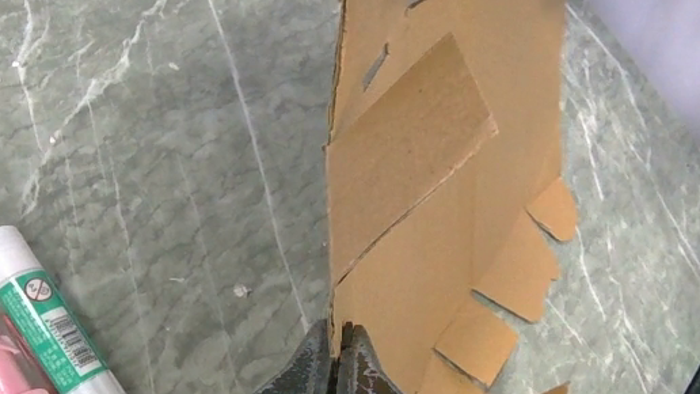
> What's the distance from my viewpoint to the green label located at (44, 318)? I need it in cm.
About 21.8 cm from the camera.
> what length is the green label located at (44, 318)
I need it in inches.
Roughly 1.8 in at its longest.
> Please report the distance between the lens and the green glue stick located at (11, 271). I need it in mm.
Looks like 220 mm.
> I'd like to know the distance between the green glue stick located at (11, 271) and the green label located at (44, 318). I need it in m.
Straight line: 0.022 m.
